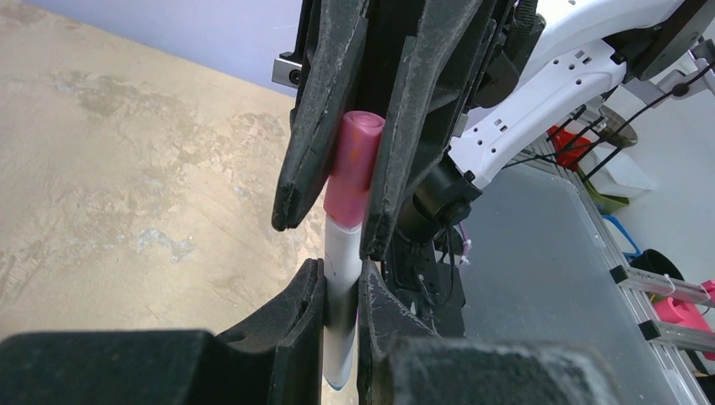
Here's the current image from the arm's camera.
[request] Estimate the camera's range to the surface at <513, 27>. Use centimetres.
[reply] 22.7 centimetres
[request] How far does the camera sit from the surface at <449, 94>? Use centimetres.
[reply] 12.1 centimetres
[request] Along the viewing direction, how far away is the surface at <446, 180>? Use centimetres.
[reply] 43.4 centimetres
[request] Which is further into the scene, the surface at <671, 137> or the surface at <155, 84>?
[reply] the surface at <671, 137>
[request] Distance of the surface at <402, 134> from the lens? Use centimetres.
[reply] 7.5 centimetres
[request] Please determine how far apart the surface at <671, 137> and the surface at <308, 217> are. Use centimetres.
[reply] 270.5 centimetres
[request] distance camera the surface at <308, 217>
Use centimetres.
[reply] 50.0 centimetres
